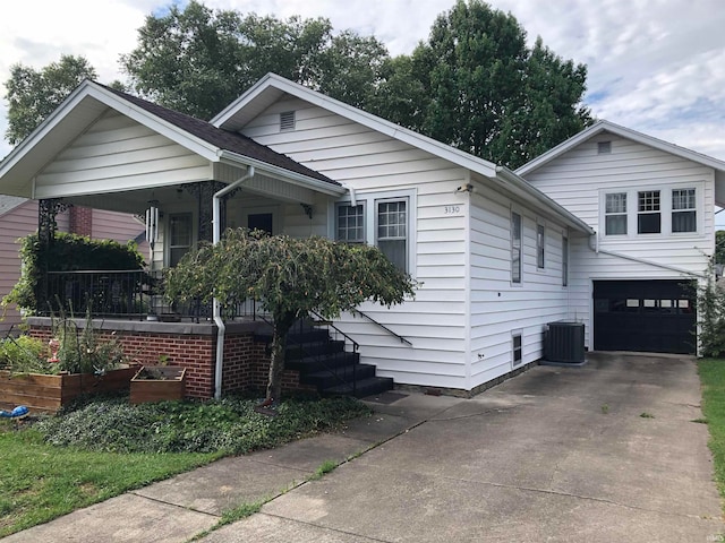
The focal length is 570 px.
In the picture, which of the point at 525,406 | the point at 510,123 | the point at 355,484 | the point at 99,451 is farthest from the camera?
the point at 510,123

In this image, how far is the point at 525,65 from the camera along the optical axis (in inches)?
975

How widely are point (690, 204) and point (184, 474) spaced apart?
48.8 feet

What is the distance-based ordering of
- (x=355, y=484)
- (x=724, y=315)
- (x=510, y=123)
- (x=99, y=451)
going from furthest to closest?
(x=510, y=123) → (x=724, y=315) → (x=99, y=451) → (x=355, y=484)

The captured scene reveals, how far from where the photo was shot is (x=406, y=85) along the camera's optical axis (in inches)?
996

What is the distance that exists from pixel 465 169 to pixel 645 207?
30.2ft

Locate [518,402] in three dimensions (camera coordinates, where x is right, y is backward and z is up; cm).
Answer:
(239, -877, -201)

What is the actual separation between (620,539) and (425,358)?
17.8 feet

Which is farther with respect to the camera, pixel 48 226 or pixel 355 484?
pixel 48 226

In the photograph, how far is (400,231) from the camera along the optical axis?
31.8 feet

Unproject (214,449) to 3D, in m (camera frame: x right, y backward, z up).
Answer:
(-1.52, -5.87, -1.83)

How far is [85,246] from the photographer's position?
10.2m

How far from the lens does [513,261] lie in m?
11.3

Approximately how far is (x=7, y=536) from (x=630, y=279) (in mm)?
15742

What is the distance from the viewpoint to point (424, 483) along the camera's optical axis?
5008 millimetres

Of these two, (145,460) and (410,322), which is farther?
(410,322)

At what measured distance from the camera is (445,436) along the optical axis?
6.64m

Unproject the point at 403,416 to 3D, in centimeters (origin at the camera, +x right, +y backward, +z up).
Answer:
(55, -754, -192)

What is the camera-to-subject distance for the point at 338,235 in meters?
10.3

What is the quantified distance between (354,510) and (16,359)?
234 inches

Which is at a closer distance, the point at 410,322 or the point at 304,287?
the point at 304,287

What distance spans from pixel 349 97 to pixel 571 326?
53.8ft

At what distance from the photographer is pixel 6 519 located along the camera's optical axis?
4.16 meters
